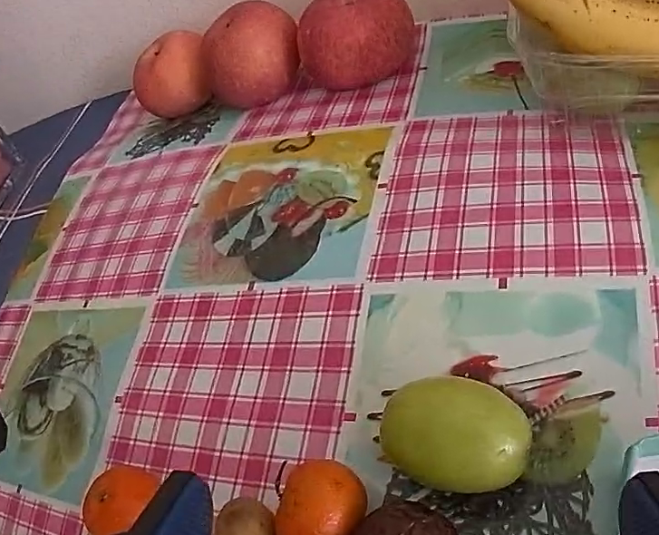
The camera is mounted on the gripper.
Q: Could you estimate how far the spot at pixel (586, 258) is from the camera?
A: Its depth is about 0.215 meters.
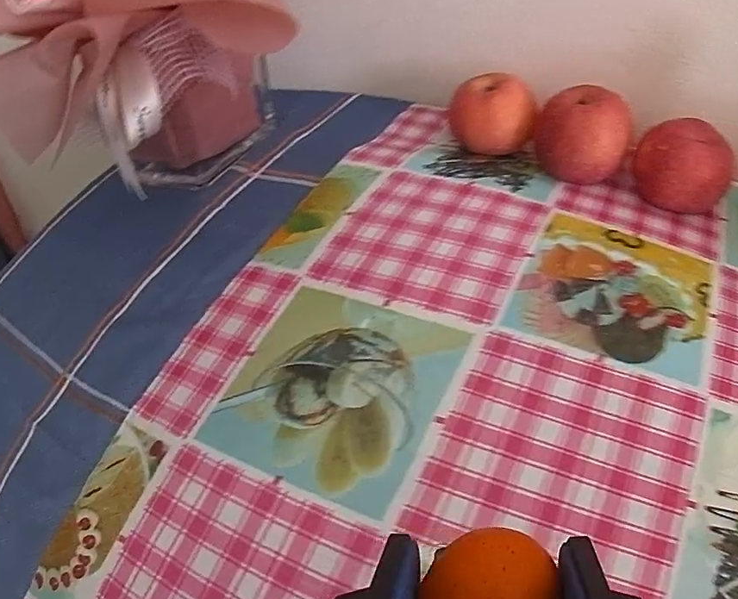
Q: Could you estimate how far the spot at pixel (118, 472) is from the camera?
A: Its depth is about 0.257 meters.
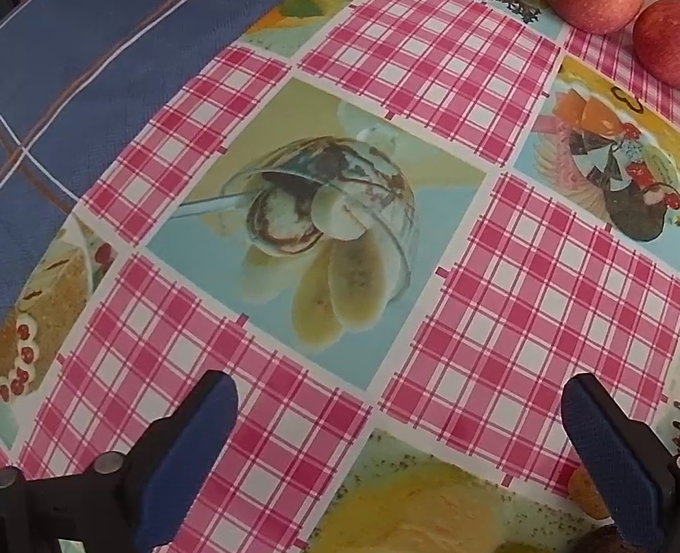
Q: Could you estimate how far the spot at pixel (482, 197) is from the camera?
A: Its depth is about 0.182 meters.
